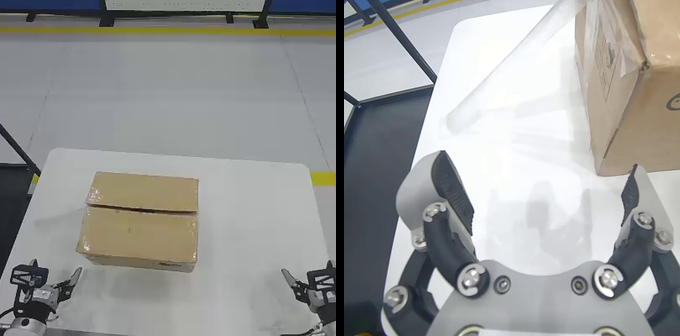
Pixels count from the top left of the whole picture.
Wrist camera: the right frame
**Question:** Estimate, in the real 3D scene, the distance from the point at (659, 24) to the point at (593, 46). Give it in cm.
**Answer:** 9.3 cm

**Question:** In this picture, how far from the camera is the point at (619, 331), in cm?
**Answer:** 4.6 cm

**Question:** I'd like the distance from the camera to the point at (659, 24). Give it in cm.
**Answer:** 7.5 cm

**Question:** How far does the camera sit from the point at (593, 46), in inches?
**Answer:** 6.2 in

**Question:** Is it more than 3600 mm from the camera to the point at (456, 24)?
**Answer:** No

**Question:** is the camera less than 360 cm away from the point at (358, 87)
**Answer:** Yes

